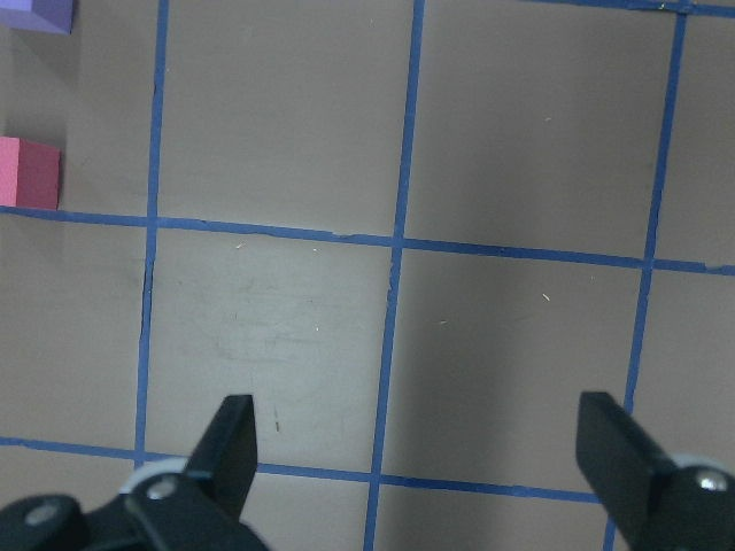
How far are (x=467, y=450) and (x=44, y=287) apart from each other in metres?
0.448

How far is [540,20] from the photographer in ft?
1.623

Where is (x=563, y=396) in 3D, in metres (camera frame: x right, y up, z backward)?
(0.182, -0.120, -0.524)

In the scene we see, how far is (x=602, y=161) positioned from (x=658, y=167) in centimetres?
5.3

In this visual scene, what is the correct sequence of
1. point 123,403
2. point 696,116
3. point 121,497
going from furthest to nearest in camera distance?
1. point 123,403
2. point 696,116
3. point 121,497

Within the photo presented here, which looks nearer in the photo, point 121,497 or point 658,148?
point 121,497

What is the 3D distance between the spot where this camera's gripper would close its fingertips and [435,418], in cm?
38.8

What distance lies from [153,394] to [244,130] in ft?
0.903

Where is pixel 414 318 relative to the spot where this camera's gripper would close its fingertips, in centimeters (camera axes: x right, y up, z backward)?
(2.5, -0.5, -36.2)

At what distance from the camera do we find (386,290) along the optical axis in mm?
520

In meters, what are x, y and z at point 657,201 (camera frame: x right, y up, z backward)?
(0.265, 0.068, -0.506)

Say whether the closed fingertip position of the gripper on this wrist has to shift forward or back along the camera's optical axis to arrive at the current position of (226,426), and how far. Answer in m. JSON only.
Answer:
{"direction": "back", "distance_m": 0.035}

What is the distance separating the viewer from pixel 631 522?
0.363ft

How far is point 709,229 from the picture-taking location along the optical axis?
0.507 metres

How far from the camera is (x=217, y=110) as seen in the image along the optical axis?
50.9cm

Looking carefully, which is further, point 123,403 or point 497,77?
point 123,403

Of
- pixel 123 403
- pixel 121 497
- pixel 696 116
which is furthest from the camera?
pixel 123 403

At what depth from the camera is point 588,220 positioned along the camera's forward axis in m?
0.509

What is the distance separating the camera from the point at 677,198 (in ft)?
1.657

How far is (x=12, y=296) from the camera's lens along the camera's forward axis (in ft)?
1.737

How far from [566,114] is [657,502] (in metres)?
0.460

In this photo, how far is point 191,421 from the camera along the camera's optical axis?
0.536 metres

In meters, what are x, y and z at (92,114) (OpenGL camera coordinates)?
(-0.272, 0.153, -0.512)

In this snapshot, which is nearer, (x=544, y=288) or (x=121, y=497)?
(x=121, y=497)

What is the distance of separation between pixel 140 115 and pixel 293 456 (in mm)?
364

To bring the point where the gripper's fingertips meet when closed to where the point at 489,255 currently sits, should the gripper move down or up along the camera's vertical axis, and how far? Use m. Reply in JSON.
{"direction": "up", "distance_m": 0.056}

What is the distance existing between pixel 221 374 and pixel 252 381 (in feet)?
0.103
